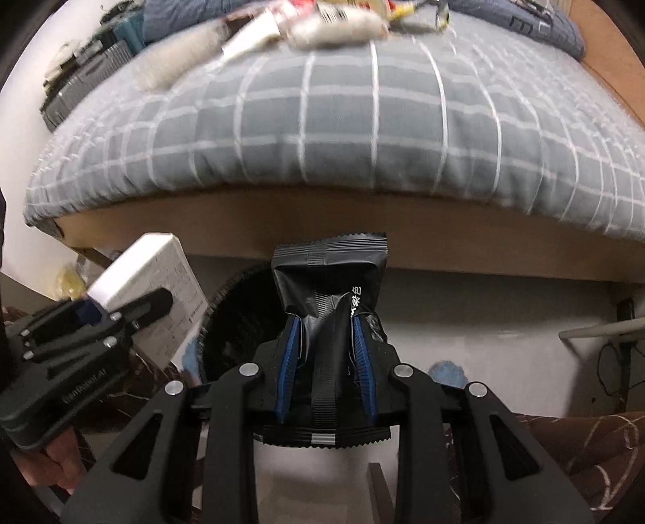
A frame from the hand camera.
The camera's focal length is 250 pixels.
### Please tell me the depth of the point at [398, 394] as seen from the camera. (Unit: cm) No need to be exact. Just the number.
7

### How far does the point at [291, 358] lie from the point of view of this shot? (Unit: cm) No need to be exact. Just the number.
9

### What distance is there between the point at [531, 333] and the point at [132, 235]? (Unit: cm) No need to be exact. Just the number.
97

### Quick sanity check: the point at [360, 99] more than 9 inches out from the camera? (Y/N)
N

